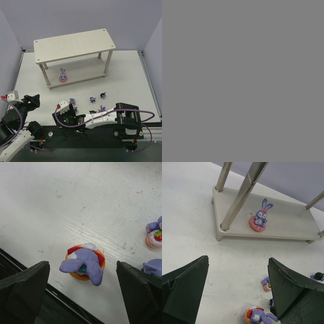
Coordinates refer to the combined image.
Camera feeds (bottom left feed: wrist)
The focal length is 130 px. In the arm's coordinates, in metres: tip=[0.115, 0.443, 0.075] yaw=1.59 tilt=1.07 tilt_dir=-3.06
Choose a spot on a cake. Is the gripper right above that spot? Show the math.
Cake: at (159, 238)
Where the gripper would land: (81, 259)
Error right in the picture ≈ 0.105 m
Error up in the picture ≈ 0.031 m
Picture right, in the arm's axes = (cos(yaw), sin(yaw)) = (cos(1.59), sin(1.59)) = (-0.019, 1.000)
Picture up, in the arm's axes = (-sin(yaw), cos(yaw)) = (-1.000, -0.019)
Move = error right × picture right + error up × picture up = 0.105 × (-0.019, 1.000) + 0.031 × (-1.000, -0.019) = (-0.033, 0.104) m
Goal = tip + move = (0.115, 0.443) + (-0.033, 0.104) = (0.082, 0.547) m
Distance to move = √((-0.033)² + 0.104²) = 0.109 m
Lined up (within 0.02 m)? 0.109 ≥ 0.02, so no
